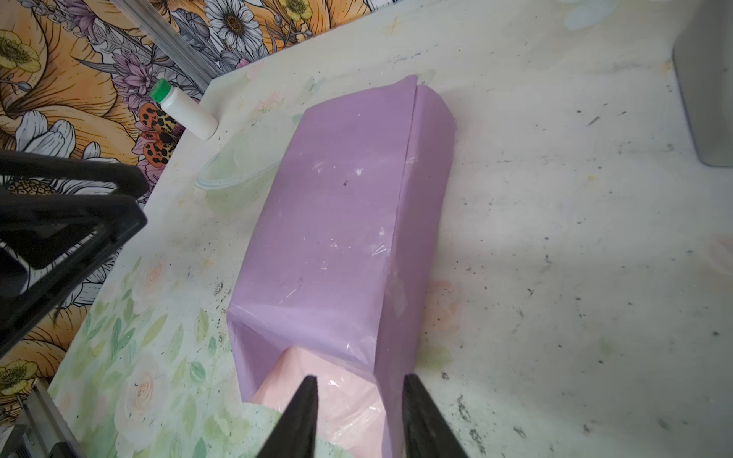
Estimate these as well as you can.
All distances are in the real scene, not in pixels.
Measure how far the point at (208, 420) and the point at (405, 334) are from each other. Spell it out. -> twenty-five centimetres
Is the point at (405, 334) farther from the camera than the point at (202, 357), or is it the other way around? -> the point at (202, 357)
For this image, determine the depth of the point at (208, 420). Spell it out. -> twenty-seven centimetres
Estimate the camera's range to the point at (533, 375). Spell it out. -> seventeen centimetres
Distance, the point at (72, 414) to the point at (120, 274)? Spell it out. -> twenty-two centimetres
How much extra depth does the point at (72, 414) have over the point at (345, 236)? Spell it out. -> twenty-two centimetres
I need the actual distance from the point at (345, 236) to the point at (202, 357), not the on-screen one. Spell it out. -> twenty-six centimetres
